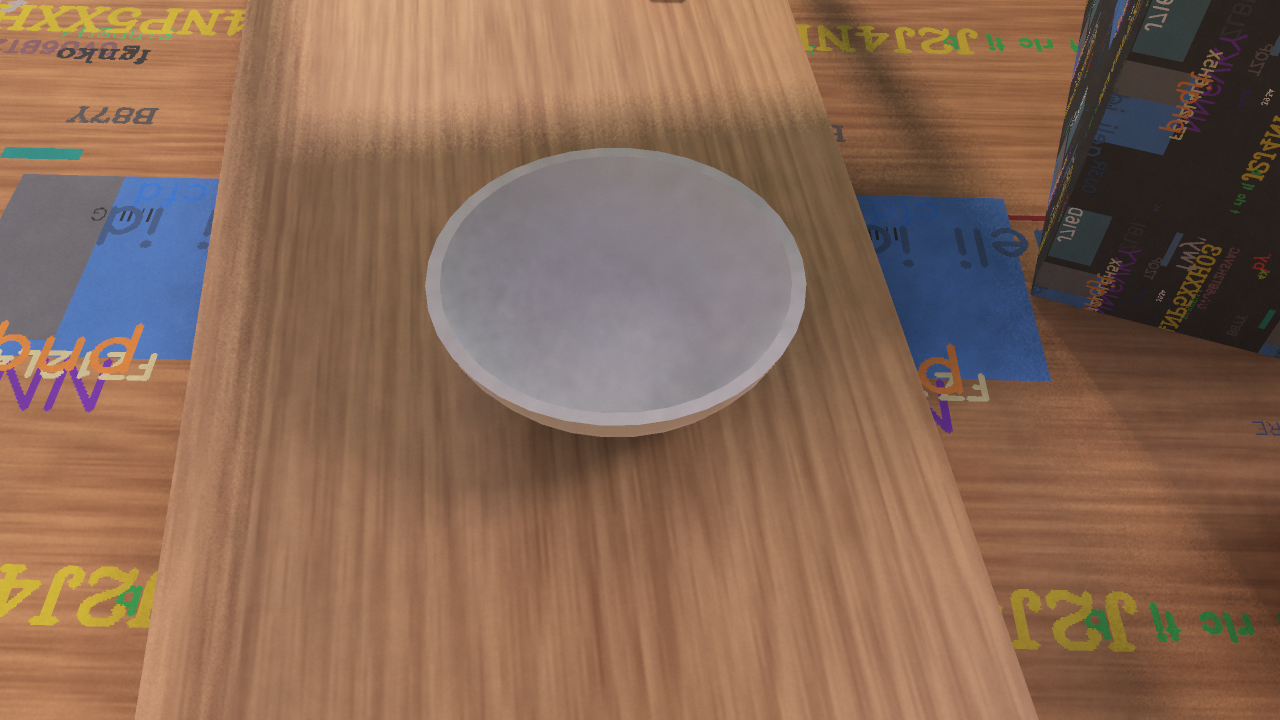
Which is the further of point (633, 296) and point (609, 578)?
point (633, 296)

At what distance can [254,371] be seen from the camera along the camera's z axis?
0.258 metres

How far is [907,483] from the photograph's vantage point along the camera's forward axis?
0.242 m

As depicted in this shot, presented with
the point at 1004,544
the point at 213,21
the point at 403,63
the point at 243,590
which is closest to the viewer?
the point at 243,590

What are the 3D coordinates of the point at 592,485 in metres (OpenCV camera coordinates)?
(-0.010, 0.026, 0.241)

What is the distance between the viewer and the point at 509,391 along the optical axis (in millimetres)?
226

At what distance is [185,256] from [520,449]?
11.4cm

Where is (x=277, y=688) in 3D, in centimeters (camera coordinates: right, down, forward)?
(-6.6, 6.0, 21.2)

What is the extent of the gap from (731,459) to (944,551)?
4.7 cm

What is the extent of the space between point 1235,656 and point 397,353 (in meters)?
0.186

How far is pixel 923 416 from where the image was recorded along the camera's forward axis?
0.832 ft

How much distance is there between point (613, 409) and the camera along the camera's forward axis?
24.7 cm

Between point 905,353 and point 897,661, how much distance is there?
76 millimetres

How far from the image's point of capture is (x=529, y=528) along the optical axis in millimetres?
234

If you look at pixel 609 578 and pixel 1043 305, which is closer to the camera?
pixel 609 578

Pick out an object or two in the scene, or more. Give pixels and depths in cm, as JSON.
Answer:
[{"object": "bowl", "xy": [615, 290], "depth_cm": 27.0}]

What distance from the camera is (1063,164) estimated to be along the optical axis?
0.994ft

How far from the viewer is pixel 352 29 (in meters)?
0.339
